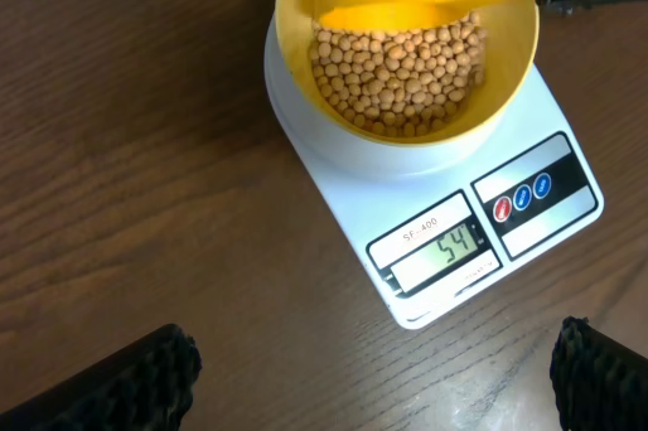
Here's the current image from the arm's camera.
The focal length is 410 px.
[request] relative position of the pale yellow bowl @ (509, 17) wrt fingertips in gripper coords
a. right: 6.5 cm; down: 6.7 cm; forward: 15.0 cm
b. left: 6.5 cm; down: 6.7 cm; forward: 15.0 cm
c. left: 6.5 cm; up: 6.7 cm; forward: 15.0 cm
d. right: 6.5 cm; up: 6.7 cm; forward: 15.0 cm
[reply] d
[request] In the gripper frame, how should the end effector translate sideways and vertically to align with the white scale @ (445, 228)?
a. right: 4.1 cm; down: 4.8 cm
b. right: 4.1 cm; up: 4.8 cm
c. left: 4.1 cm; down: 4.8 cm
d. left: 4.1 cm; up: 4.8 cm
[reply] a
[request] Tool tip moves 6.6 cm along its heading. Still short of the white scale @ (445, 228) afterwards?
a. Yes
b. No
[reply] a
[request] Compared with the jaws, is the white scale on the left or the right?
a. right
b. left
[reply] a
